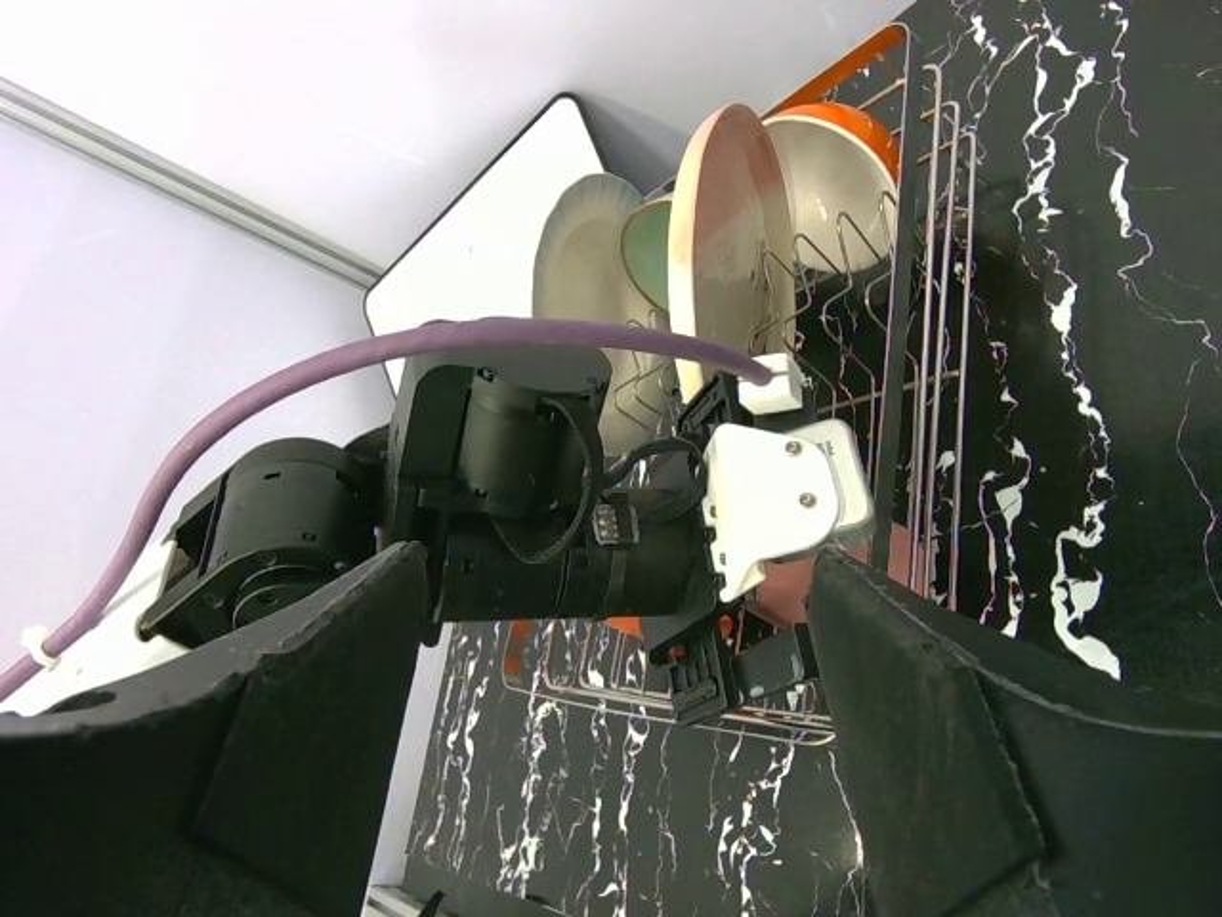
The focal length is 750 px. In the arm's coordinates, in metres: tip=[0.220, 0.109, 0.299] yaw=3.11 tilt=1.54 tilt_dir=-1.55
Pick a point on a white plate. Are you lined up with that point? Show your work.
White plate: at (583, 285)
Where the gripper would land if lowered straight down: (1208, 780)
Error right in the picture ≈ -0.194 m
Error up in the picture ≈ 0.358 m
Picture right, in the arm's axes = (cos(yaw), sin(yaw)) = (cos(3.11), sin(3.11)) = (-1.000, 0.032)
Picture up, in the arm's axes = (-sin(yaw), cos(yaw)) = (-0.032, -1.000)
Move = error right × picture right + error up × picture up = -0.194 × (-1.000, 0.032) + 0.358 × (-0.032, -1.000) = (0.183, -0.364) m
Target = tip + move = (0.220, 0.109) + (0.183, -0.364) = (0.403, -0.255) m
Length of the move = √(0.183² + (-0.364)²) = 0.407 m
Lined up (within 0.02 m)? 0.407 ≥ 0.02, so no
